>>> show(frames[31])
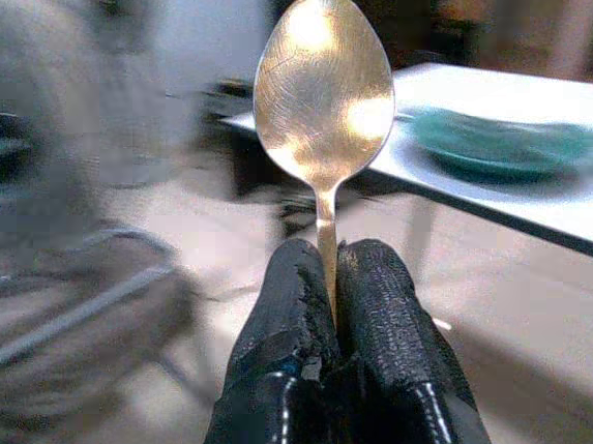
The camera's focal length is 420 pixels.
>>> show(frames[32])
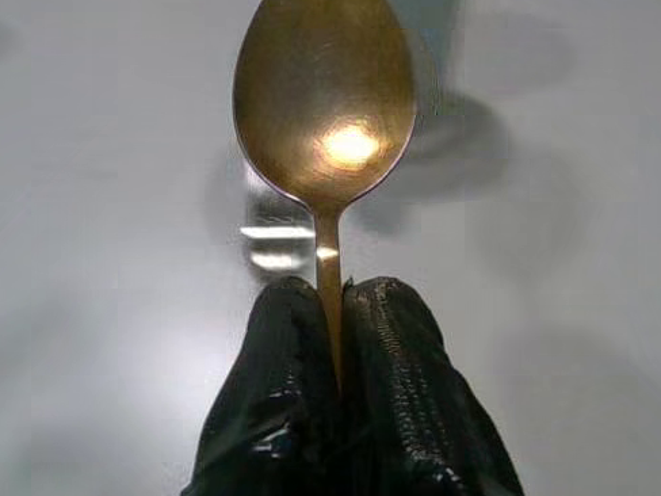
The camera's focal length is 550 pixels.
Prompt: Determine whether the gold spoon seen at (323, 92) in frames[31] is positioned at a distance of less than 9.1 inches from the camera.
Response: Yes.

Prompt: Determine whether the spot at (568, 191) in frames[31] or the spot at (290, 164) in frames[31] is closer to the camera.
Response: The spot at (290, 164) in frames[31] is closest.

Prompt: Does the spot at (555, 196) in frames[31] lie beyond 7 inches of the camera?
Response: Yes.

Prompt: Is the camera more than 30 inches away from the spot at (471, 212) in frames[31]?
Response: No.

